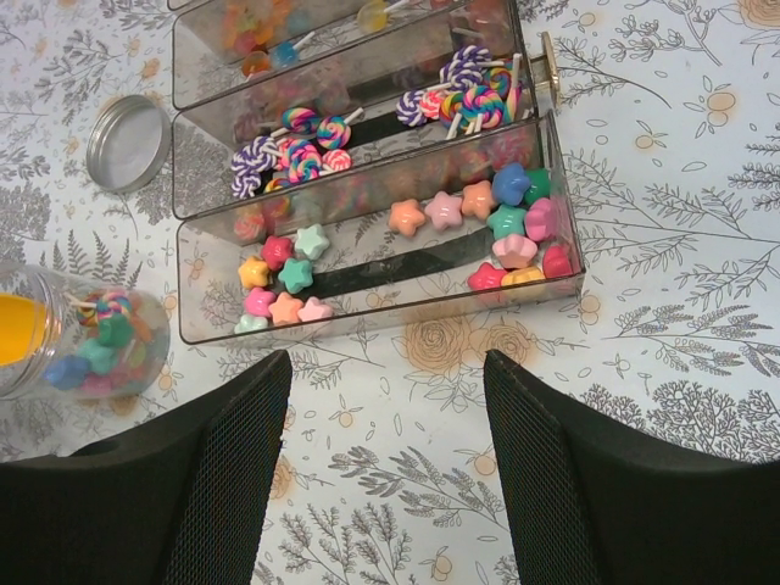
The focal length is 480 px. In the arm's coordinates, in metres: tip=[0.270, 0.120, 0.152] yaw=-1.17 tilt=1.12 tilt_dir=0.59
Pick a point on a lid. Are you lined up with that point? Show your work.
Lid: at (128, 146)
Spot straight below the gripper: (474, 380)
Error right in the picture ≈ -0.296 m
Error up in the picture ≈ 0.205 m
Picture right, in the arm's axes = (cos(yaw), sin(yaw)) = (cos(-1.17), sin(-1.17)) = (0.390, -0.921)
Picture up, in the arm's axes = (-sin(yaw), cos(yaw)) = (0.921, 0.390)
Move = error right · picture right + error up · picture up = -0.296 · (0.390, -0.921) + 0.205 · (0.921, 0.390) = (0.073, 0.353) m
Target = tip + move = (0.270, 0.120) + (0.073, 0.353) = (0.343, 0.473) m
Distance to move = √(0.073² + 0.353²) = 0.360 m
Lined up (within 0.02 m)? 0.360 ≥ 0.02, so no
